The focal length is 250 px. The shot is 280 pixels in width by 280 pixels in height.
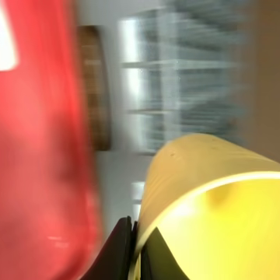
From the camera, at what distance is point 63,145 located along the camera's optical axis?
0.269 metres

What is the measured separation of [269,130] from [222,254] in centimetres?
79.9

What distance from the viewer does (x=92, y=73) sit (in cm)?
29.9

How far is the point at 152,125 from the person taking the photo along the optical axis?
0.943 ft

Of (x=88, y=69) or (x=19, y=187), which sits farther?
(x=88, y=69)

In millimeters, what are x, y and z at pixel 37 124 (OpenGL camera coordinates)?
(-98, 14, -240)

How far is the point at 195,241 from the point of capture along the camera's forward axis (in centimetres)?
13.2

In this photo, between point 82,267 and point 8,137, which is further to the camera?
point 82,267

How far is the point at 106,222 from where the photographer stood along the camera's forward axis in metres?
0.348

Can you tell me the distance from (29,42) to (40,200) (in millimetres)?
150

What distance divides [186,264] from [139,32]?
0.732ft

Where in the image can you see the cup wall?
(247, 211)

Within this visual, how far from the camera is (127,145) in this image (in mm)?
301

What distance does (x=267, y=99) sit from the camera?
0.800 m

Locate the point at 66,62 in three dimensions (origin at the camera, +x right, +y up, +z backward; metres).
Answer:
(-0.074, 0.078, -0.255)

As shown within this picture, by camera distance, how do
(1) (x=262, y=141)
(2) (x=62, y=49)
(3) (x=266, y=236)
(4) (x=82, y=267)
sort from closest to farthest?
1. (3) (x=266, y=236)
2. (2) (x=62, y=49)
3. (4) (x=82, y=267)
4. (1) (x=262, y=141)

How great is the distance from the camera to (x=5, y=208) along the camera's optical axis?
0.219 meters

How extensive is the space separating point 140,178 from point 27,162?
0.425 ft
